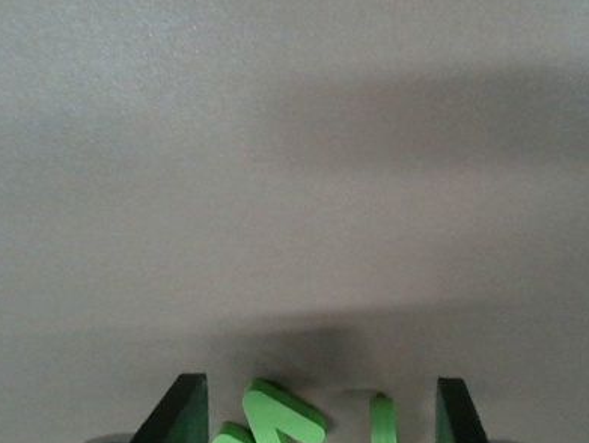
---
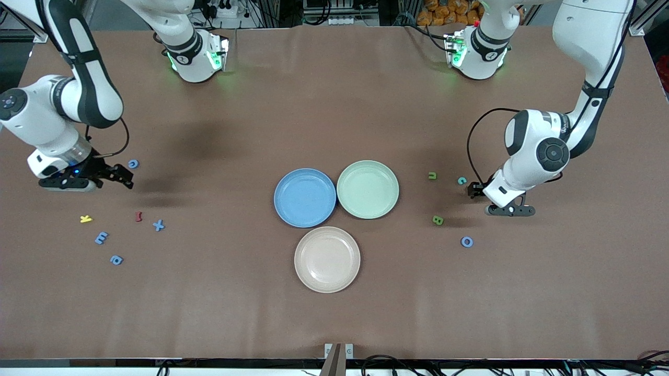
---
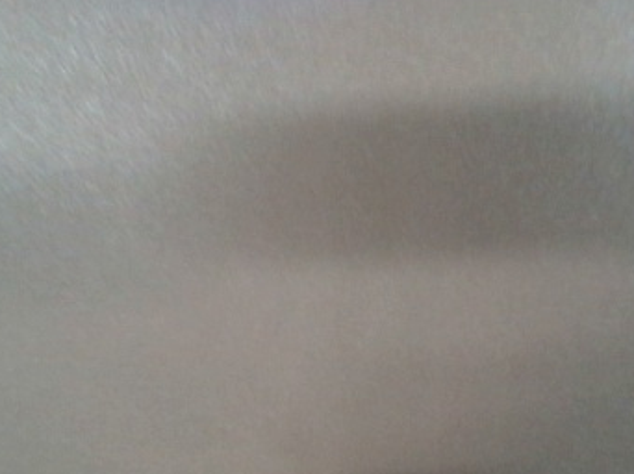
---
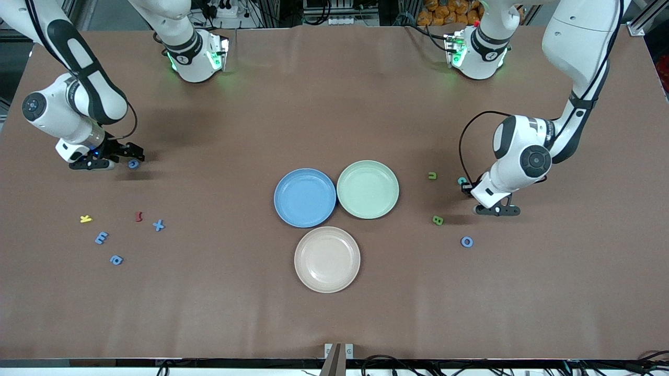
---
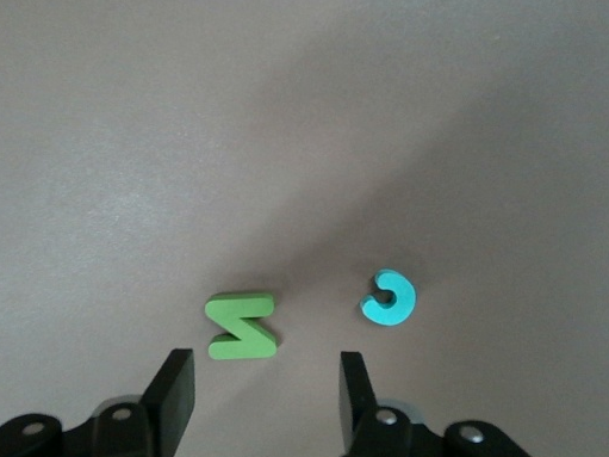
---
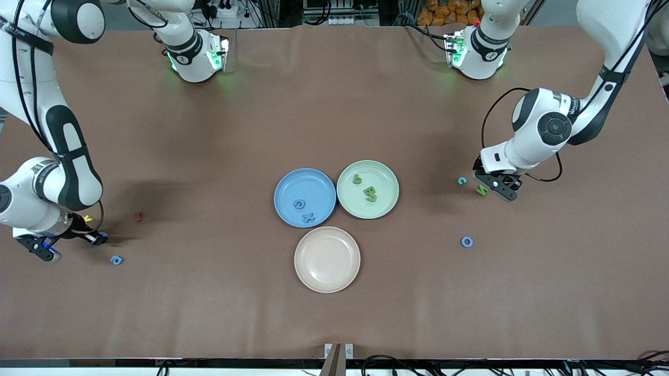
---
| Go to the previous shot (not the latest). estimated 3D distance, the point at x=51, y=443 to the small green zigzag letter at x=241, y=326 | 11.3 centimeters. |
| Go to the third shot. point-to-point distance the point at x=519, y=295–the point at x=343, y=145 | 4.8 centimeters. |
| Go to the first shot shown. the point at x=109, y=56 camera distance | 18.6 centimeters. |
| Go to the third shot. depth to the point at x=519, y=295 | 15.0 centimeters. |
